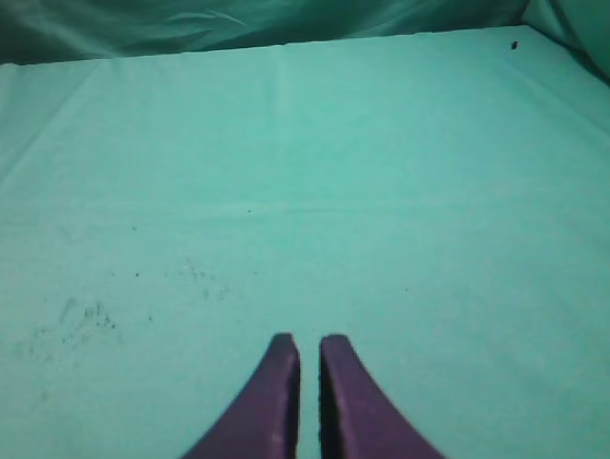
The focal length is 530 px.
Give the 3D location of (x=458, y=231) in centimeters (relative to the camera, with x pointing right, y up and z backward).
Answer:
(10.4, -0.1, -36.1)

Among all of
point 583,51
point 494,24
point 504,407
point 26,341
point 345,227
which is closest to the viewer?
point 504,407

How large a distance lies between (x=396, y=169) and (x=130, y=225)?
0.690 ft

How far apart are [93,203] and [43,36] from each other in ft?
1.360

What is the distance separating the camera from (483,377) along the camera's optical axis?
0.272 metres

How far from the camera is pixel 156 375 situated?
293 mm

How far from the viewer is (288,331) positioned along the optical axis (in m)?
0.308

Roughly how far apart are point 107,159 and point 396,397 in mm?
342

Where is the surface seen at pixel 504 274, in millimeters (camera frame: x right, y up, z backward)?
(121, -27, -325)

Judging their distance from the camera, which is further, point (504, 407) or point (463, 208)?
point (463, 208)

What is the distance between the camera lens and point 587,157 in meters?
0.412

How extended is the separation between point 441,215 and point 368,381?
29.6 centimetres

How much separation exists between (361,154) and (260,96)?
0.161 meters

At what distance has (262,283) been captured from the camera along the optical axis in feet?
1.117

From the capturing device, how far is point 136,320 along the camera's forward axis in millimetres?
326

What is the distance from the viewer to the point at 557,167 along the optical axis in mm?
406

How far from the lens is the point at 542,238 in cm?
34.7

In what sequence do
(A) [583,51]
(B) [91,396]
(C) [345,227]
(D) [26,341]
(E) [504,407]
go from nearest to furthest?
(E) [504,407]
(B) [91,396]
(D) [26,341]
(C) [345,227]
(A) [583,51]

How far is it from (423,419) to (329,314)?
82 millimetres

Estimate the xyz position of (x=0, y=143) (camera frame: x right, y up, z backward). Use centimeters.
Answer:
(-29.6, 8.4, -52.6)

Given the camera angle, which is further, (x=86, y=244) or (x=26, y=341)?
(x=86, y=244)

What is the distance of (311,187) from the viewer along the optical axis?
1.378 ft
